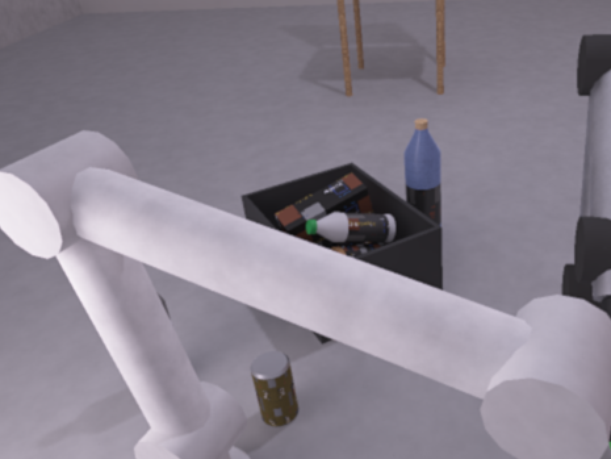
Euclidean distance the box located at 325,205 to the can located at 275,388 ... 0.45 meters.
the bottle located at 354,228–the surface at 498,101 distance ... 1.29 meters.
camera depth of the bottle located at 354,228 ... 1.29 meters.
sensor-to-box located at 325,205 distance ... 1.34 meters.
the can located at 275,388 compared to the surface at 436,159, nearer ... The can located at 275,388.
